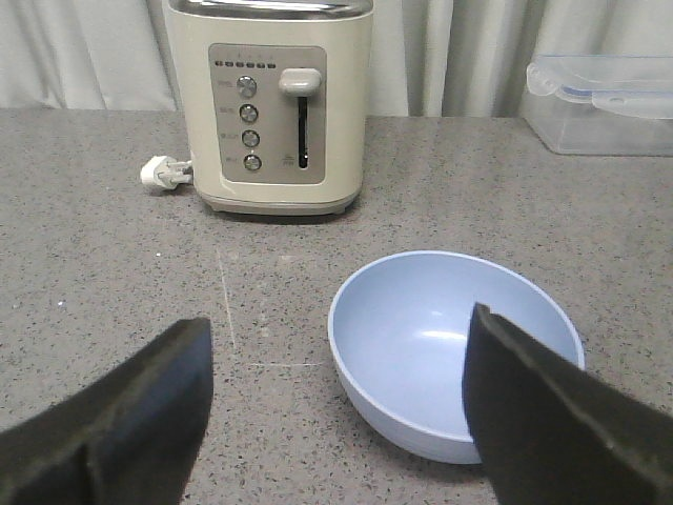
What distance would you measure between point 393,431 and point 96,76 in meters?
0.57

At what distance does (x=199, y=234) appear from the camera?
0.44m

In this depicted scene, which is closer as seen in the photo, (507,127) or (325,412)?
(325,412)

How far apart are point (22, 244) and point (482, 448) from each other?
1.403 feet

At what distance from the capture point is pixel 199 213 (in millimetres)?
464

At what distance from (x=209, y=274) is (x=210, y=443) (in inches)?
5.66

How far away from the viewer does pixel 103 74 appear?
627mm

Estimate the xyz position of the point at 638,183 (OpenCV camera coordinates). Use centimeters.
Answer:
(30.5, -4.6, 52.6)

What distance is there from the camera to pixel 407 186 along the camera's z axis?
51.1 cm

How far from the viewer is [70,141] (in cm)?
57.5

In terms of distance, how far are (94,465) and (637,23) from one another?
735mm

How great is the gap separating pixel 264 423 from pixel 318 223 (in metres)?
0.20

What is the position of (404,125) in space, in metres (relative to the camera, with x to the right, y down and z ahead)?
(0.082, -0.127, 0.634)

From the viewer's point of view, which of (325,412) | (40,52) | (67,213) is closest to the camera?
(325,412)

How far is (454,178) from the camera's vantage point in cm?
52.8

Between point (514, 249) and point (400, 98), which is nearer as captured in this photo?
point (514, 249)

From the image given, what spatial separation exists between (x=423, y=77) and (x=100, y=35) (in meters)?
0.38

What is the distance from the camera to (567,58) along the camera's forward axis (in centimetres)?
61.6

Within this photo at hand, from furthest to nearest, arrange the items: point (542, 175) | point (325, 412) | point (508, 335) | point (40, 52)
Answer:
point (40, 52)
point (542, 175)
point (325, 412)
point (508, 335)

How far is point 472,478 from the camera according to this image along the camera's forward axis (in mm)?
269

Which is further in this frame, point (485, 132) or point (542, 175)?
point (485, 132)

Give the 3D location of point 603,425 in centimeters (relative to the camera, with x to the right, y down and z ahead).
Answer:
(3.5, 2.6, 6.9)

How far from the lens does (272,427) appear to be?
289 mm
